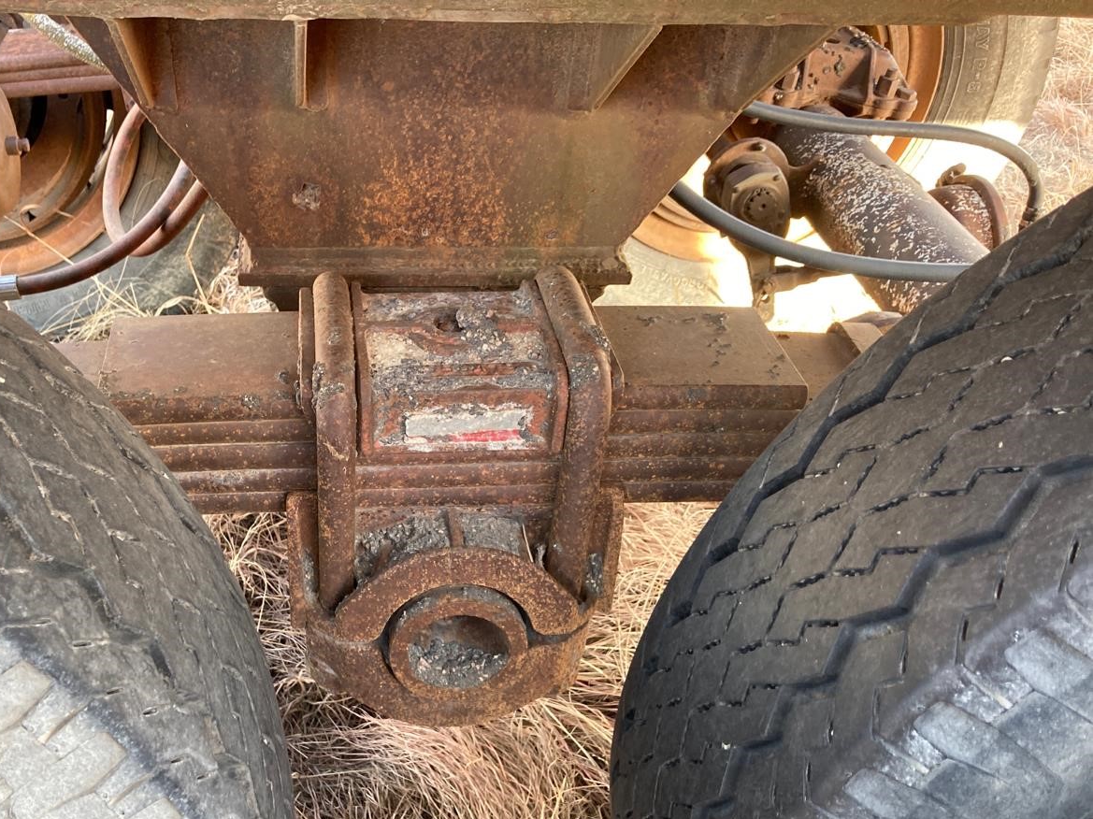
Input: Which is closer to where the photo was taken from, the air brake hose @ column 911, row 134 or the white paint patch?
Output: the white paint patch
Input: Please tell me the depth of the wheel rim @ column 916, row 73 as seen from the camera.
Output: about 2.01 m
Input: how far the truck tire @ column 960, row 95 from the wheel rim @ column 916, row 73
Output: about 0.07 m
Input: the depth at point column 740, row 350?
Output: about 1.30 m
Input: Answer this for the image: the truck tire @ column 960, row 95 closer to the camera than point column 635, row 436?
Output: no
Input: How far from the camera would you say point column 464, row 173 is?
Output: about 1.27 m
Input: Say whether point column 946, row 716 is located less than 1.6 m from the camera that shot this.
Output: yes
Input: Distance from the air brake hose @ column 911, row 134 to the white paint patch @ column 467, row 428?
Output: about 0.84 m
